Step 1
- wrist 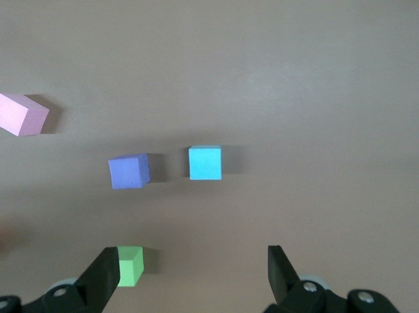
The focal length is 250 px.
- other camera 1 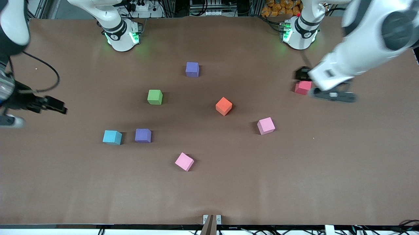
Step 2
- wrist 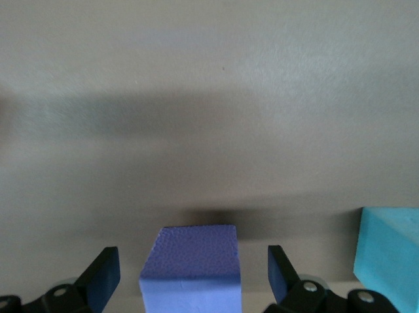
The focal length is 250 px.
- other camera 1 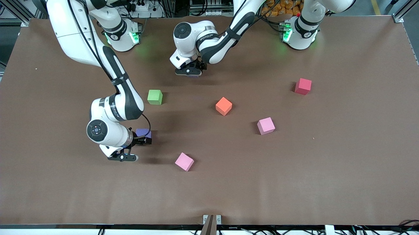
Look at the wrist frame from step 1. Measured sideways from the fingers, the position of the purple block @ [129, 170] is fourteen centimetres left.
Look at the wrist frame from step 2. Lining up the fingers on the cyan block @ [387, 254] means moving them twelve centimetres right and zero centimetres down.
